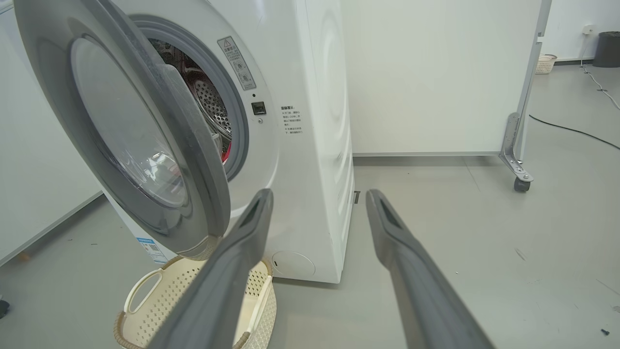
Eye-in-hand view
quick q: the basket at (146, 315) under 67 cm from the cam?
Yes
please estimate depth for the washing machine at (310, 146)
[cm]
38.2 cm
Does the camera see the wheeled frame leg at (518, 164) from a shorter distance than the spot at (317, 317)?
No
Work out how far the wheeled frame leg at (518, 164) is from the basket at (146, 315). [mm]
1164 mm
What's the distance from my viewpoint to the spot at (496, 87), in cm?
76.0 cm
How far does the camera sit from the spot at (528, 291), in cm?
48.3 cm
